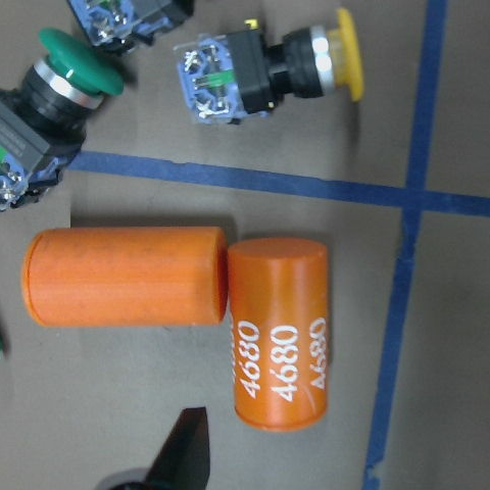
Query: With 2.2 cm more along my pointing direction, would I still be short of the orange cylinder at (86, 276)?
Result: yep
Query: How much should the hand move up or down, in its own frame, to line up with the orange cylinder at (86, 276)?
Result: The up/down offset of the orange cylinder at (86, 276) from the tool axis, in gripper coordinates, is 4.0 cm up.
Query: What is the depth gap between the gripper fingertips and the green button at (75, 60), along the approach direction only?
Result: Looks like 5.1 cm.
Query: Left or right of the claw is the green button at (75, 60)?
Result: Left, judging by the image.
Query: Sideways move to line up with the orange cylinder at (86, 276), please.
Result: Roughly 11.0 cm left for the orange cylinder at (86, 276).
